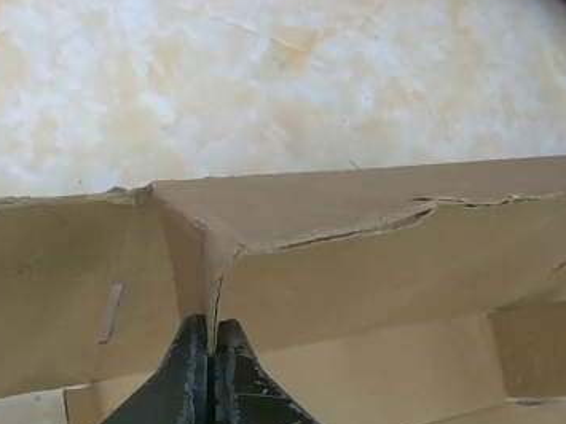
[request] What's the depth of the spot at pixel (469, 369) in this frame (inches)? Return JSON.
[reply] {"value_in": 16}
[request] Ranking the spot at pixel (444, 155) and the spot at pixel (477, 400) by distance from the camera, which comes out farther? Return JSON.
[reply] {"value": "spot at pixel (444, 155)"}
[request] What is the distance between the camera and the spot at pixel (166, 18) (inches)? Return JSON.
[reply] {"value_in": 16}
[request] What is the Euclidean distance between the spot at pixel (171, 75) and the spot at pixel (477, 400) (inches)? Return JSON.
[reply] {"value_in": 11}
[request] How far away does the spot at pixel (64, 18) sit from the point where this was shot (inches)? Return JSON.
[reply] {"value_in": 15}
